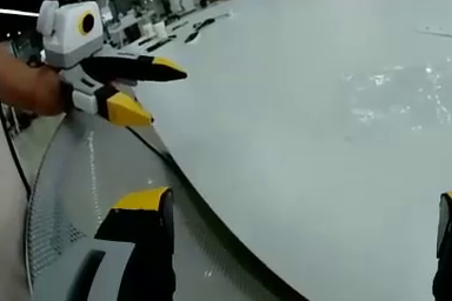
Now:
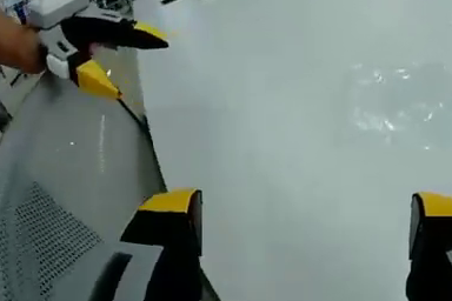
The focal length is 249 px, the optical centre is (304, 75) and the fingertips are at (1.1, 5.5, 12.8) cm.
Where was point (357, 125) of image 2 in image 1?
[355, 125]
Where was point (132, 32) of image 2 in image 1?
[151, 66]
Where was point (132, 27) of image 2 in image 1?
[151, 62]
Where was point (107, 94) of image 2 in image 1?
[139, 124]
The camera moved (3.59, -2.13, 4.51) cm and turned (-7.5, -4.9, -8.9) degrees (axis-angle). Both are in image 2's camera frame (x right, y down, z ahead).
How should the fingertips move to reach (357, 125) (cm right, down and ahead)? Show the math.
Same point in image 1: (355, 125)
Lens distortion: small
Corrected for the turn = (355, 125) rotated by (7.5, 4.9, 8.9) degrees = (370, 101)
Disparity in y = 101 - 125 = -24 px
Pixels from centre = 101 - 75 = 26 px
Depth = (focal length * move down - pixels from centre * move ahead) / disparity = (249 * (-2.13) - 26 * 4.51) / (-24) = (-530.37 - 117.26) / (-24) = -647.63 / (-24) = 27.0 cm
Right of the camera: about 5.9 cm
Down from the camera: about 5.6 cm
Offset = (right, down, depth) - fingertips = (5.9, 5.6, 27.0) - (1.1, 5.5, 12.8) = (4.8, 0.1, 14.2) cm
Between the fingers? no
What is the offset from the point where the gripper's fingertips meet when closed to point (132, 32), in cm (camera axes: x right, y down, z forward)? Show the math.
Same point in image 1: (151, 66)
Lens distortion: too large to triangulate
Depth: about 22.9 cm
Right of the camera: about -19.4 cm
Down from the camera: about -4.9 cm
Offset = (right, down, depth) - fingertips = (-19.4, -4.9, 22.9) - (1.1, 5.5, 12.8) = (-20.5, -10.4, 10.1) cm
Between the fingers? no
